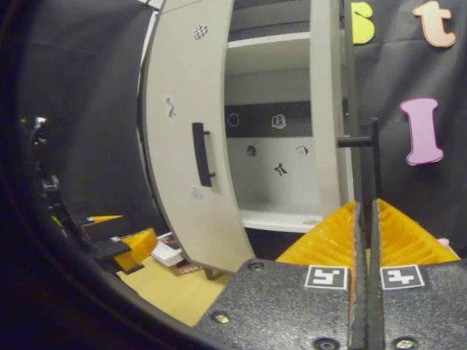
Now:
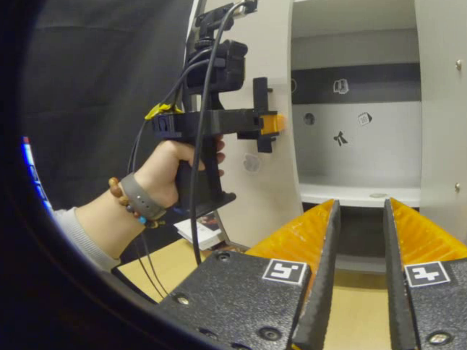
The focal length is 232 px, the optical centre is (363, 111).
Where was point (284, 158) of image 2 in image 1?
[224, 191]
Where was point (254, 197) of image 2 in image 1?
[202, 223]
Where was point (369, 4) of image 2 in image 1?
[295, 49]
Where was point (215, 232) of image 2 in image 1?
[176, 251]
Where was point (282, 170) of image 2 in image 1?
[223, 199]
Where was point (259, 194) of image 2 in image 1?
[206, 221]
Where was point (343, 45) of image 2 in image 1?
[278, 81]
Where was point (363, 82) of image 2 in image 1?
[298, 117]
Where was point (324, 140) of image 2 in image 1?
[265, 171]
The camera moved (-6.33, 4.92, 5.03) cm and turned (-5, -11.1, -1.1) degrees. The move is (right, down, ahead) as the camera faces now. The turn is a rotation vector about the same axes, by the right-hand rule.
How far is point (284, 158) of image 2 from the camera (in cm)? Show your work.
In image 1: (224, 191)
Lens distortion: too large to triangulate
Estimated depth ≈ 40.7 cm
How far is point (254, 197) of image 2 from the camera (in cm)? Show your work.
In image 1: (202, 223)
Lens distortion: too large to triangulate
Estimated depth ≈ 43.2 cm
